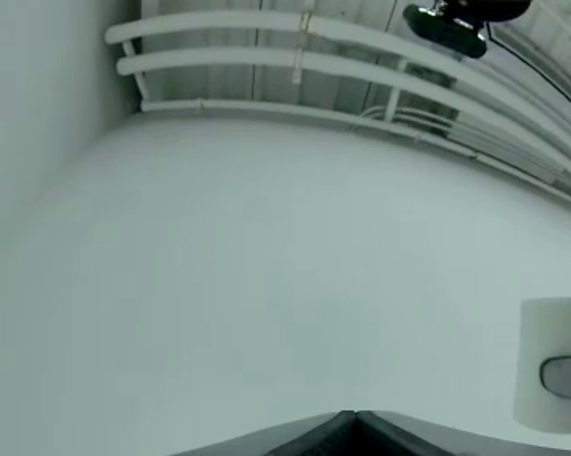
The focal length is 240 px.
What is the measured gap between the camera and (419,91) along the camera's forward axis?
1.10 metres

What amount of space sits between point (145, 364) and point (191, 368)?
169mm

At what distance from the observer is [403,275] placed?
85.5cm

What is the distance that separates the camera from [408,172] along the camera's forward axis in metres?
1.17

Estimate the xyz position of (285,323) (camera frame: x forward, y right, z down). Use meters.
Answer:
(0.764, -0.009, 0.317)

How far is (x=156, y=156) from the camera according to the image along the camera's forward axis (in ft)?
3.89

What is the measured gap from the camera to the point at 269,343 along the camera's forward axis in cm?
72.7

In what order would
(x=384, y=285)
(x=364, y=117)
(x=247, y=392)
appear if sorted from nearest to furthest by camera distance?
(x=247, y=392), (x=384, y=285), (x=364, y=117)

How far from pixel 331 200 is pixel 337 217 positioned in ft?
0.30

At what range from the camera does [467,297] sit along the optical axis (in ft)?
2.63

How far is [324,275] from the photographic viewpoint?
0.85 meters

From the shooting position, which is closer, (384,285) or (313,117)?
(384,285)

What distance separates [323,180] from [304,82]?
0.77 meters

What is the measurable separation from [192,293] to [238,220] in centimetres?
32.5

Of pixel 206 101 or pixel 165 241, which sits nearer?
pixel 165 241

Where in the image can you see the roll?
(559, 327)

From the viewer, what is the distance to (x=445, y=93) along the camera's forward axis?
3.527 ft

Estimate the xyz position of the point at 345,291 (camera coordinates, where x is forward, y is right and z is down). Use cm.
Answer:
(82.1, 21.3, 22.8)
